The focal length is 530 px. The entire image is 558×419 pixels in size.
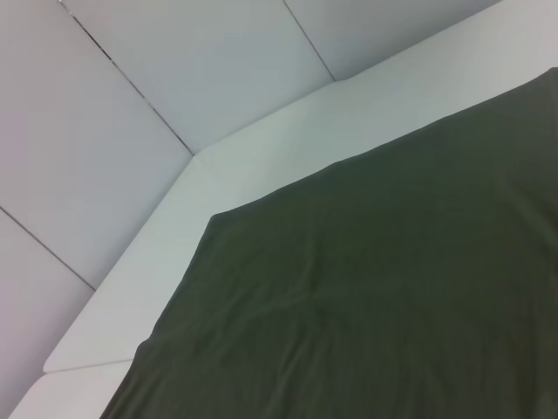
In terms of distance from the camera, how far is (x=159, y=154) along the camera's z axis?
112.9cm

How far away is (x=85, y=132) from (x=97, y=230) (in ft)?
0.611

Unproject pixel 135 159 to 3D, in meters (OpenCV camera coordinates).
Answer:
(-0.302, -0.106, 1.077)

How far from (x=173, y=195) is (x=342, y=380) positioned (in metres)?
0.730

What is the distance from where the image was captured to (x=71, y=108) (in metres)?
0.985

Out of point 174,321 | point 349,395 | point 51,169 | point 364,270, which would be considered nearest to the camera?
point 349,395

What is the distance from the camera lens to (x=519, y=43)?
2.171ft

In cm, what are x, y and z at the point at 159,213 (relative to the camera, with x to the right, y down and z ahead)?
(-24.8, 0.4, 104.8)

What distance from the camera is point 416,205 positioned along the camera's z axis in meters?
0.534

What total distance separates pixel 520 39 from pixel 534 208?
1.079 feet

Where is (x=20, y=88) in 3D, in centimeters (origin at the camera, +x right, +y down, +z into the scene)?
(-45.3, -21.1, 91.6)

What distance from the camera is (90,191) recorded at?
98.1cm

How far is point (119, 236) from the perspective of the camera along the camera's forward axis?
1.011m

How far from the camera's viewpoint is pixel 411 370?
384mm

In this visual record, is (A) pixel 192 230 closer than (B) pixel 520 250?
No

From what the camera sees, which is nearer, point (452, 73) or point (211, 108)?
point (452, 73)

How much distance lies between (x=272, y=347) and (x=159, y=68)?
0.733 meters

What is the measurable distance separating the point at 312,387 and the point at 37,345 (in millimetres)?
587

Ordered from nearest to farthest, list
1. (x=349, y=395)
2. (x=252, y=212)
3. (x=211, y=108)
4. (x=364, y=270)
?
(x=349, y=395) < (x=364, y=270) < (x=252, y=212) < (x=211, y=108)

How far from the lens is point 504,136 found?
1.746 feet

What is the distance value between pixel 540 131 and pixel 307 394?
324mm

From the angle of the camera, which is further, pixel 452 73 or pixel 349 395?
pixel 452 73

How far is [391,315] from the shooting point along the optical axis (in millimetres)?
438
